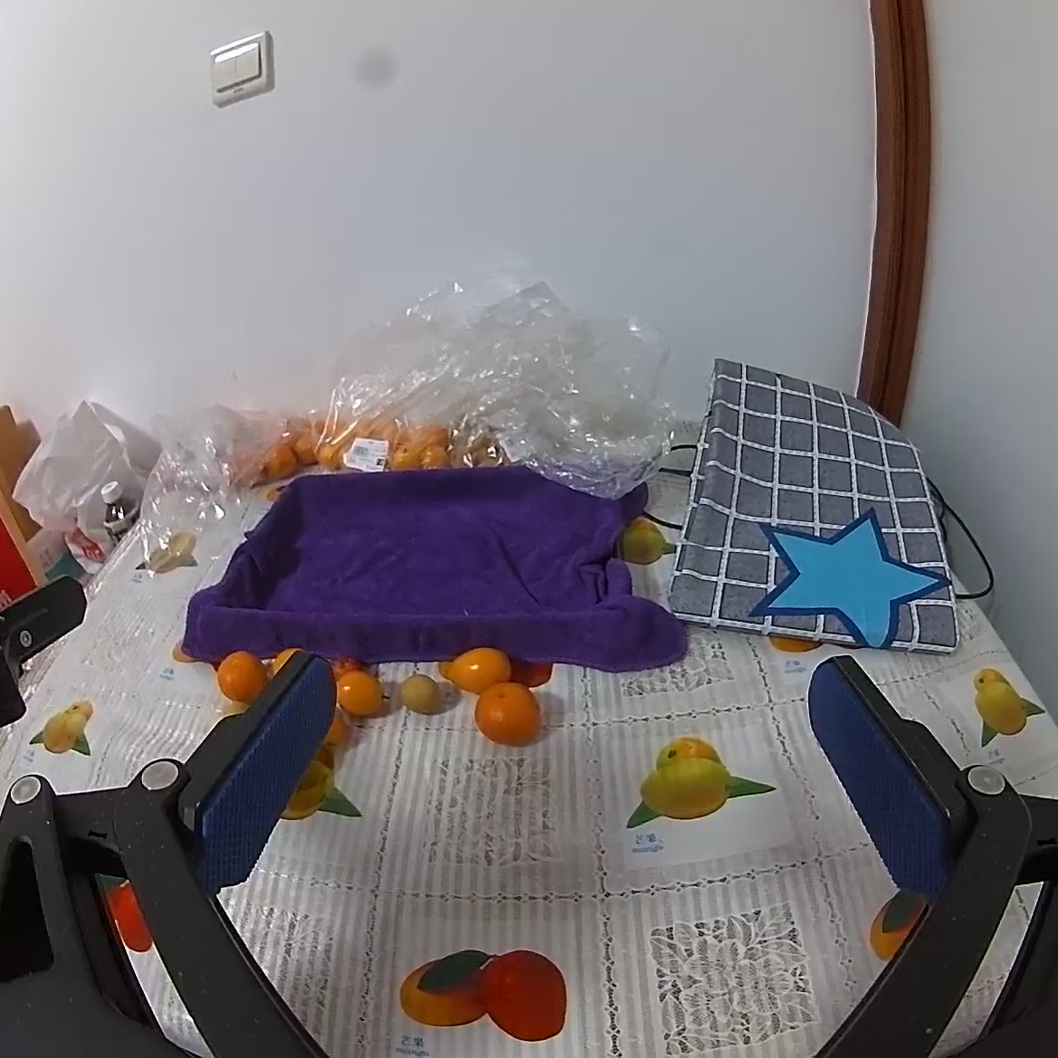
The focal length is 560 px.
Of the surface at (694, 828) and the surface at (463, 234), the surface at (694, 828) is lower.
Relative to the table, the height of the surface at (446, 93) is 42.6 cm.
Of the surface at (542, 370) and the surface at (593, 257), the surface at (542, 370) is lower.
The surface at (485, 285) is 18.1 cm above the table.
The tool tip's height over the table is 20.5 cm.
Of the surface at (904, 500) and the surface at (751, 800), the surface at (904, 500) is higher.
